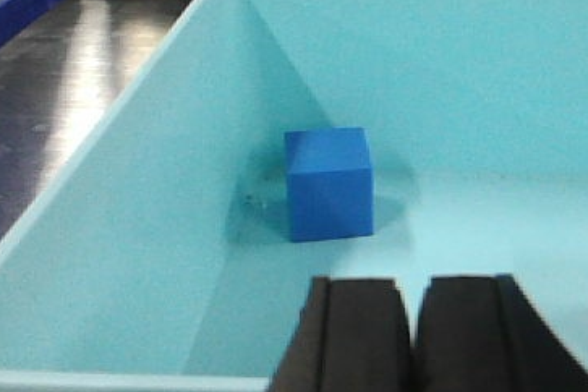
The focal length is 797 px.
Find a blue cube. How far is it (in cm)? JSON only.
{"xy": [329, 183], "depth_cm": 32.4}
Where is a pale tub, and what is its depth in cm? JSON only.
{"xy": [135, 220], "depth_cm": 23.5}
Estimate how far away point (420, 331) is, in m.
0.10
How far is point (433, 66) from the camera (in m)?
0.36
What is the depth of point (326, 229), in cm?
33.4
